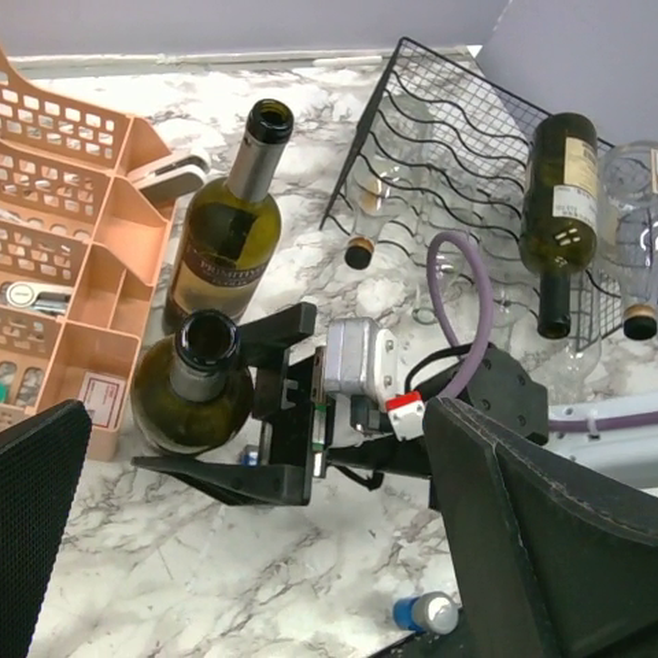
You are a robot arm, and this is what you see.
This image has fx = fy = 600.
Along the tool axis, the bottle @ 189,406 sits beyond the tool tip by 9.9 centimetres.
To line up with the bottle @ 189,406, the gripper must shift left.
